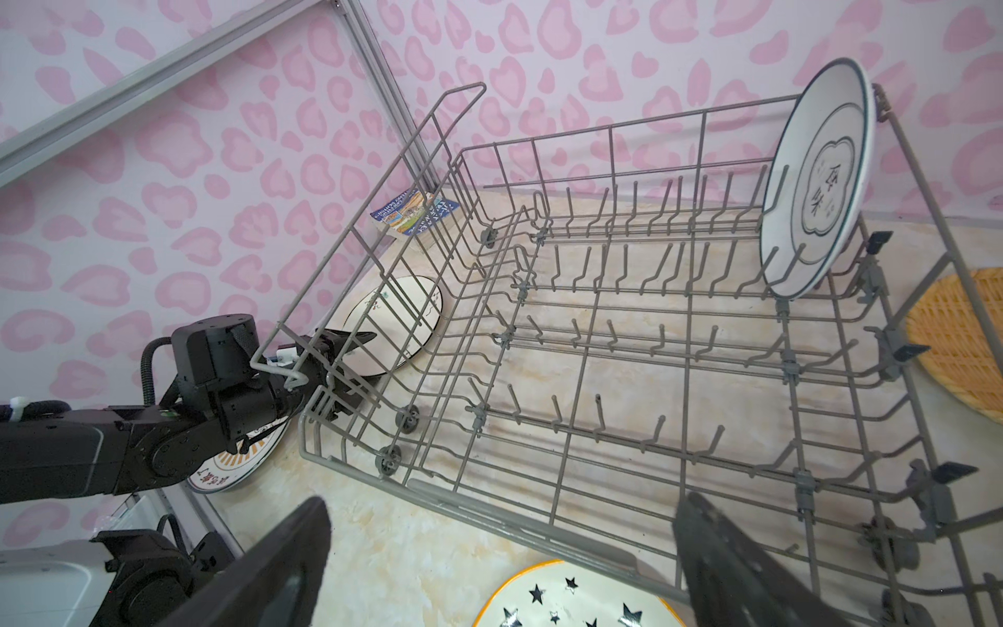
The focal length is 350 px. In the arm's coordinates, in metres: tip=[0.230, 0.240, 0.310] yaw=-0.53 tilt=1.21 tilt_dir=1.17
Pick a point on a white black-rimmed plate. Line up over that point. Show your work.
White black-rimmed plate: pixel (827, 140)
Where the gripper would land: (606, 605)
Error right in the image ≈ 0.283 m
Error up in the image ≈ 0.307 m
Image right, in the arm's axes = (cos(yaw), sin(yaw)) = (cos(-0.53), sin(-0.53)) = (0.863, -0.506)
Image up, in the arm's axes = (-sin(yaw), cos(yaw)) = (0.506, 0.863)
Move = error right · image right + error up · image up = 0.283 · (0.863, -0.506) + 0.307 · (0.506, 0.863) = (0.400, 0.122) m
Target = tip + move = (0.230, 0.240) + (0.400, 0.122) = (0.630, 0.362) m
Length of the move = √(0.400² + 0.122²) = 0.418 m
Lined up to begin with (within 0.02 m)? 0.418 ≥ 0.02, so no
